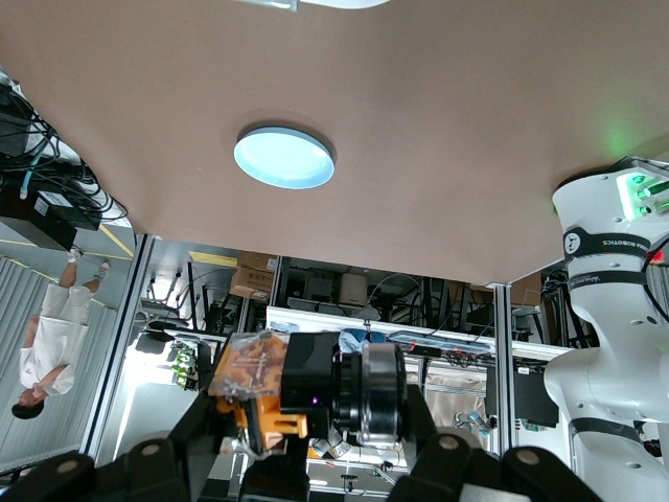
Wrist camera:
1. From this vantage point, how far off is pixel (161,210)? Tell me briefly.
Around 106.5 cm.
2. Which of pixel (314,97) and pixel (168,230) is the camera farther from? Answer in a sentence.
Pixel (168,230) is the more distant one.
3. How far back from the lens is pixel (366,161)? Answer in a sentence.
It's roughly 75.0 cm from the lens.
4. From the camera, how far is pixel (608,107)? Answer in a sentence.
It's about 55.6 cm away.
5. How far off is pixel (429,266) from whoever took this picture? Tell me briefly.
Somewhere near 125.9 cm.
